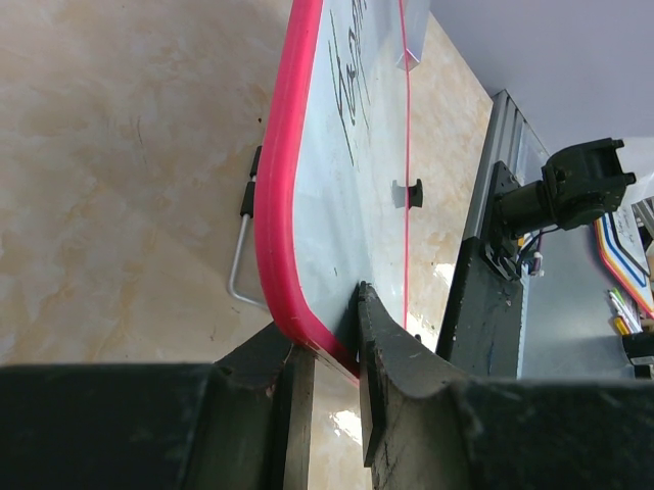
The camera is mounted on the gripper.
Say the depth of the spot at pixel <172, 225>. Give it in mm. Just the number.
242
The spot at pixel <258, 141> or the spot at pixel <155, 68>, farther from camera?
spot at pixel <258, 141>
How far are the spot at pixel <348, 315> and the spot at pixel <18, 257> from each other? Give it in mm. Just the number.
170
Depth-wise, how much farther is the spot at pixel <69, 191> than the spot at pixel <348, 315>? Give it in mm. Just the number.
94
Depth of the spot at pixel <18, 257> from the viewer? Give it in mm. Just the number.
187
The spot at pixel <298, 302>: more than 41 millimeters from the lens or not? Answer yes or no.
Yes.
Can you estimate how far the spot at pixel <155, 68> is from the spot at pixel <69, 191>? Give it in mm. Just the number.
107
